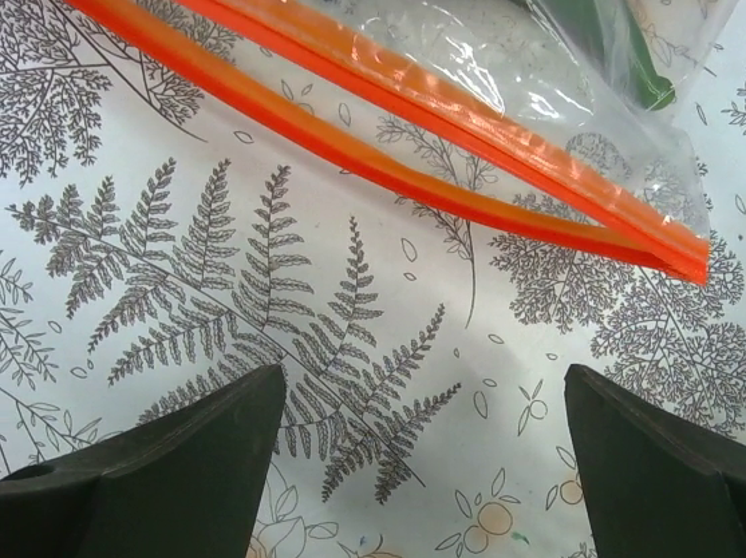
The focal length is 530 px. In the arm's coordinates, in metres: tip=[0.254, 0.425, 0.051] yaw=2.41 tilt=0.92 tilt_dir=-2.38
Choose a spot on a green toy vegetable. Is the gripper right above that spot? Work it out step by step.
Green toy vegetable: at (577, 10)
Where the gripper would land: (414, 370)
Offset right in the image: about 0.058 m
Offset up in the image: about 0.127 m
Image right, in the arm's axes = (cos(yaw), sin(yaw)) = (cos(2.41), sin(2.41)) = (-0.744, 0.668)
Image up, in the arm's axes = (-sin(yaw), cos(yaw)) = (-0.668, -0.744)
Move = offset right * image right + offset up * image up = 0.058 * (-0.744, 0.668) + 0.127 * (-0.668, -0.744) = (-0.128, -0.056) m
New position = tip + move = (0.254, 0.425) + (-0.128, -0.056) = (0.126, 0.369) m
Length of the move = sqrt((-0.128)^2 + (-0.056)^2) = 0.140 m
Lined up (within 0.02 m)? 0.140 >= 0.02, so no
